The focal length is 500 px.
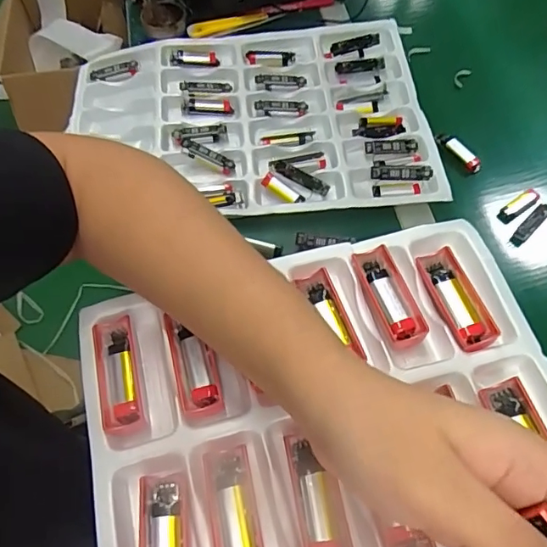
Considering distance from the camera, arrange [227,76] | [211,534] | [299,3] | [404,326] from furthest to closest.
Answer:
[299,3] → [227,76] → [404,326] → [211,534]

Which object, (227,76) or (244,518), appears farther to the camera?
(227,76)

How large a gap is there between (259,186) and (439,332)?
1.030 ft

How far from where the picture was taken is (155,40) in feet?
2.437

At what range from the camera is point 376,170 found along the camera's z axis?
60.1 cm

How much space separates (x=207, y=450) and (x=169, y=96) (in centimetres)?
50.7

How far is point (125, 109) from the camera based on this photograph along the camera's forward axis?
2.261 ft

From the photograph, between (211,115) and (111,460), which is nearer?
(111,460)

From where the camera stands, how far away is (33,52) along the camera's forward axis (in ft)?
5.038

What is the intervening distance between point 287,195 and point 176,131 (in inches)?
6.87

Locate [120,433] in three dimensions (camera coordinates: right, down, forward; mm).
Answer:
(-99, 104, 326)

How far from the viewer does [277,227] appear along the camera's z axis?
59.2 centimetres

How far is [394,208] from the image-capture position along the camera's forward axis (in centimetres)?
58.4

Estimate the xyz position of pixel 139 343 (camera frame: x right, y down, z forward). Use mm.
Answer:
(-100, 53, 377)

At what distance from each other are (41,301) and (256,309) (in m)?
1.308

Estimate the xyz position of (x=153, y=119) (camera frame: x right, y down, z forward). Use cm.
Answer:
(-15.9, -20.3, 66.9)

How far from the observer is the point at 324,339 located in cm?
24.4

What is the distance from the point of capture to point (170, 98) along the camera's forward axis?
2.215 feet

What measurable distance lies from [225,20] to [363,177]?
1.222 feet

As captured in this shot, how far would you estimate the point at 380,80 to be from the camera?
0.701m

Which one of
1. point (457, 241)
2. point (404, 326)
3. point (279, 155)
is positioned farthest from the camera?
point (279, 155)

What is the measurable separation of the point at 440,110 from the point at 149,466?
0.622 meters

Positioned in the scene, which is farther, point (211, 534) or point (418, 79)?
point (418, 79)
